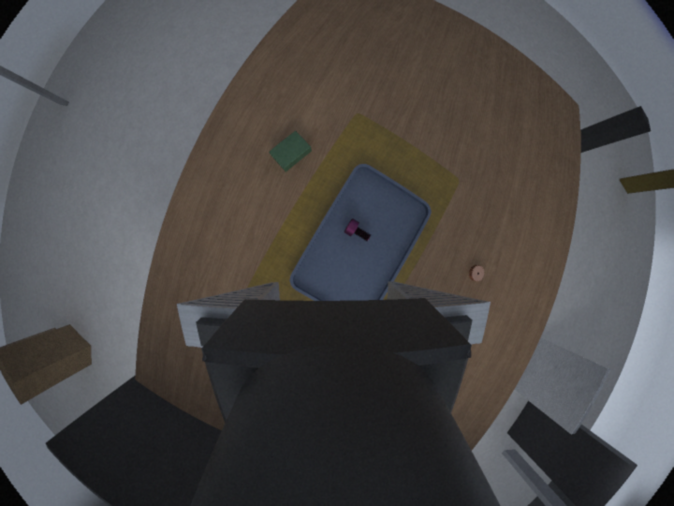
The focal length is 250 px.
**Question:** Please give distance of the tray at pixel 354,257 from the spot at pixel 553,401.
a: 364.0 centimeters
b: 166.6 centimeters
**Answer:** b

**Question:** Of the bolt at pixel 358,231 and the spot at pixel 233,34, which lies nearer to the camera?
a: the spot at pixel 233,34
b: the bolt at pixel 358,231
**Answer:** b

**Question:** Say how far the bolt at pixel 358,231 is from the block at pixel 290,151.
a: 9.1 centimeters
b: 4.3 centimeters
c: 19.3 centimeters
d: 41.1 centimeters
**Answer:** c

**Question:** Distance between the spot at pixel 148,177 and the gear at pixel 476,273 please
a: 411.5 centimeters
b: 266.2 centimeters
c: 172.2 centimeters
d: 636.0 centimeters
**Answer:** c

